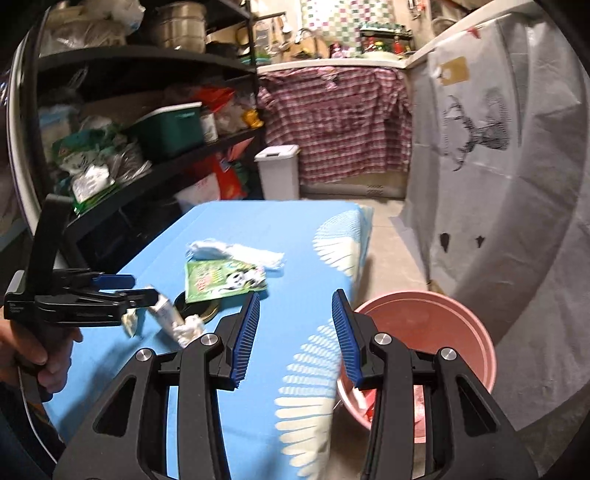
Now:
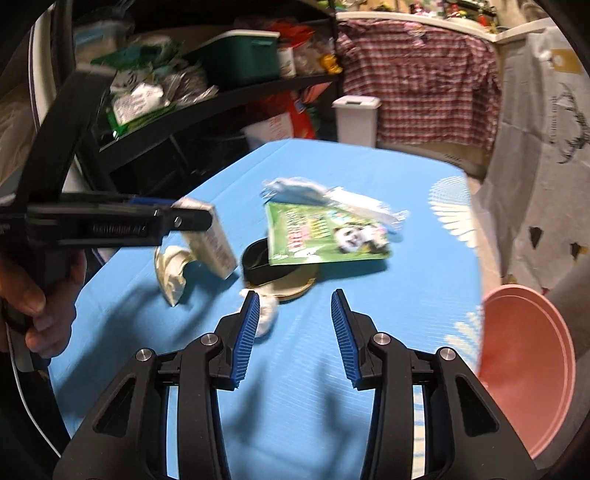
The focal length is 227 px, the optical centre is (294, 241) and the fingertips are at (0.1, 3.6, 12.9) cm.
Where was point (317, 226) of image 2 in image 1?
[216, 274]
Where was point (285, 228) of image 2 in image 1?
[195, 279]
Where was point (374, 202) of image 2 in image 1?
[259, 251]
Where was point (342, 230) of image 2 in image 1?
[232, 275]
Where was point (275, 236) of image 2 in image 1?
[189, 284]
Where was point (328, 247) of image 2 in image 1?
[221, 287]
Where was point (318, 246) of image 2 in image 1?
[215, 287]
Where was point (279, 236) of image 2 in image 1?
[191, 284]
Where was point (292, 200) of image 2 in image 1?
[206, 257]
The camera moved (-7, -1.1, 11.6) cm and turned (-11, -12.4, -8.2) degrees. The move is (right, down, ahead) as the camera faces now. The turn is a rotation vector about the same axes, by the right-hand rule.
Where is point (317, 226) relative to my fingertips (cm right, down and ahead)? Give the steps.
In image 1: (216, 274)
Lens distortion: too large to triangulate
Depth ≈ 23.0 cm
Right of the camera = (x - centre x) * depth / focal length = (317 - 294) * 23.0 / 227 = 2.3 cm
Down from the camera = (y - centre y) * depth / focal length = (226 - 241) * 23.0 / 227 = -1.5 cm
From the fingertips = (right, down, depth) - fingertips = (2.3, -1.5, 23.0) - (0.1, 3.6, 12.9) = (2.2, -5.1, 10.1) cm
Would closing now pinch that exact spot? no
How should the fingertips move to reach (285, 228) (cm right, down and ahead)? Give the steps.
In image 1: (195, 279)
Lens distortion: too large to triangulate
Depth ≈ 22.6 cm
Right of the camera = (x - centre x) * depth / focal length = (285 - 294) * 22.6 / 227 = -0.9 cm
Down from the camera = (y - centre y) * depth / focal length = (228 - 241) * 22.6 / 227 = -1.3 cm
From the fingertips = (right, down, depth) - fingertips = (-0.9, -1.3, 22.6) - (0.1, 3.6, 12.9) = (-1.0, -4.9, 9.7) cm
Would closing now pinch that exact spot? no
